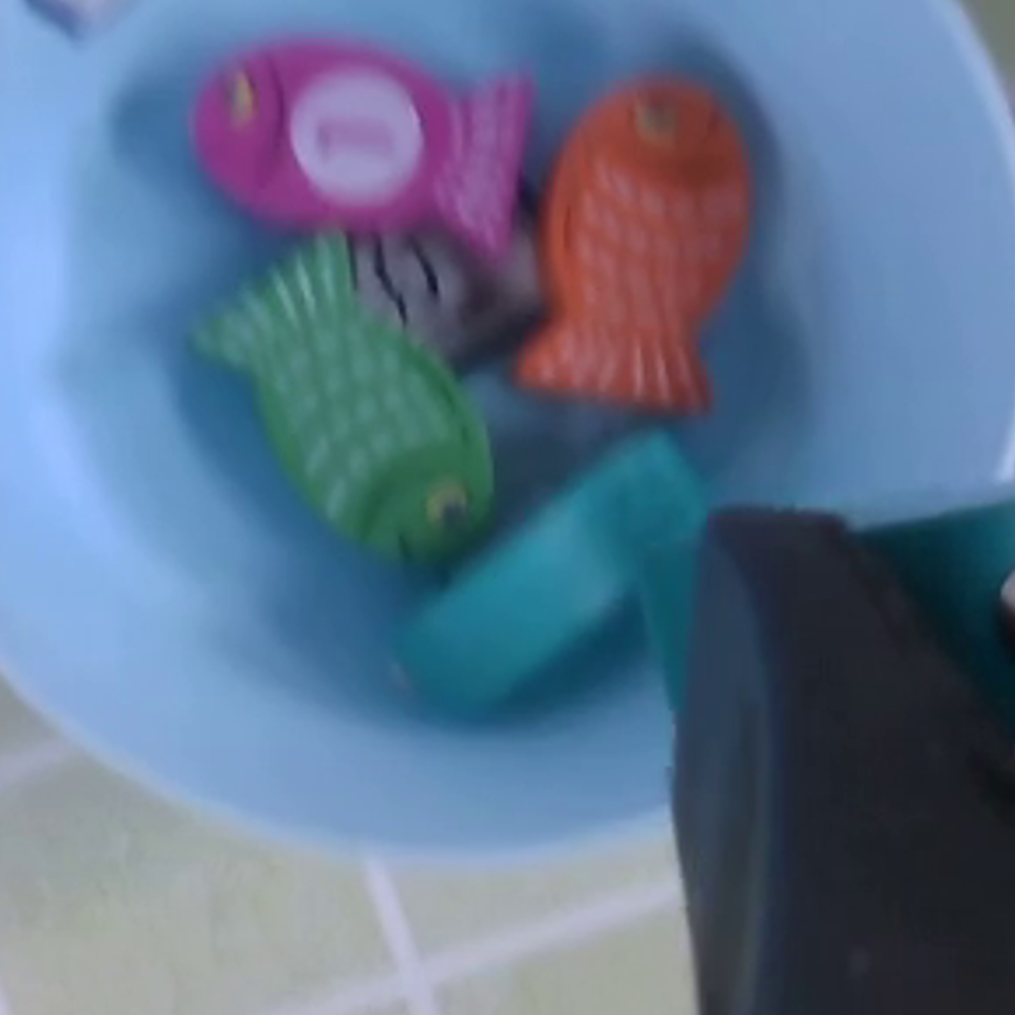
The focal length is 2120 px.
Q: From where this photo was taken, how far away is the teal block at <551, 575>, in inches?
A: 9.1in
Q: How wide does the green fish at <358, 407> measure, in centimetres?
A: 2.2cm
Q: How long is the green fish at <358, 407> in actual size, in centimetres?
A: 3.9cm
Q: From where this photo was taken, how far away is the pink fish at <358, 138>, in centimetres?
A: 24.7cm
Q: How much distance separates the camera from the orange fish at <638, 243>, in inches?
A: 9.6in
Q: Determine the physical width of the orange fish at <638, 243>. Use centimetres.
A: 2.3cm
